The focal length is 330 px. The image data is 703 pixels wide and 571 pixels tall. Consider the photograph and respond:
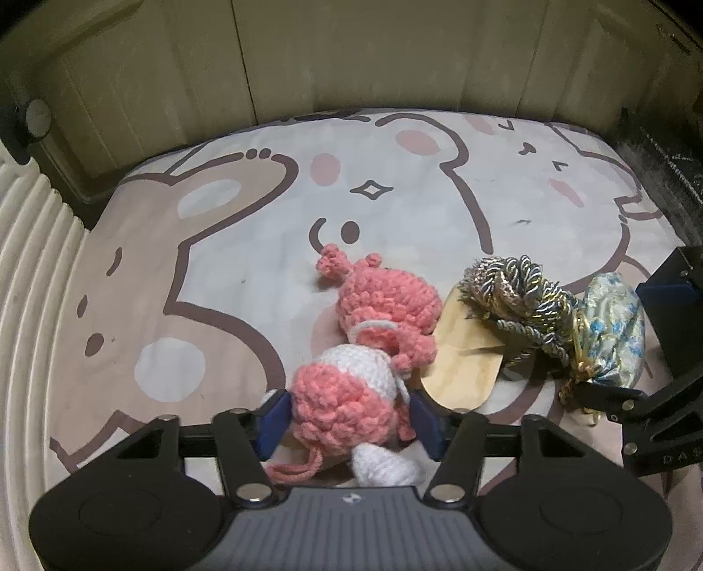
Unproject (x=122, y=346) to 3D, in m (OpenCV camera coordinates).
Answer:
(-0.180, 0.020, 0.212)

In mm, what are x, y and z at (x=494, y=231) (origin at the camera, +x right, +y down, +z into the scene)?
(120, -75, 249)

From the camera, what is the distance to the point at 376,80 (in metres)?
0.305

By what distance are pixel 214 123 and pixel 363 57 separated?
18.9 centimetres

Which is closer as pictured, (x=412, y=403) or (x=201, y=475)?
(x=412, y=403)

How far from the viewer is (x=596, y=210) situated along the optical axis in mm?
273

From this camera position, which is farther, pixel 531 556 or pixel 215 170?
pixel 215 170

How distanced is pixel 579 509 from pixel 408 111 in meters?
0.406

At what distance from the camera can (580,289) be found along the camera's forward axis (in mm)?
223

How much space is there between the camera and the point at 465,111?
13.78 inches

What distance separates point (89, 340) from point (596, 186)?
560 millimetres

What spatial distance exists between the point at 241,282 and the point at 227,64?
0.833 feet

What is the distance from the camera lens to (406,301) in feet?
0.555

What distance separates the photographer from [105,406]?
19.1cm

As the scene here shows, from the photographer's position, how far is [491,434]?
0.302 ft

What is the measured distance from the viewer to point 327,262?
21.1 cm

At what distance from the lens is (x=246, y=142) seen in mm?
308

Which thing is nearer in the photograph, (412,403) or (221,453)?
(221,453)

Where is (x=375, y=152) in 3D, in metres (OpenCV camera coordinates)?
(0.024, -0.167, 0.294)

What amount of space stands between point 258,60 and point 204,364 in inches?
12.32

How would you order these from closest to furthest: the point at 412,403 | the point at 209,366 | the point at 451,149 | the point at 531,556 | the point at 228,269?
the point at 531,556 → the point at 412,403 → the point at 209,366 → the point at 228,269 → the point at 451,149

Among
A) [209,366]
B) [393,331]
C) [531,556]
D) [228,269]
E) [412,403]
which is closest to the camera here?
[531,556]

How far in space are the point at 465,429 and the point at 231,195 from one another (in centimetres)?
27.9
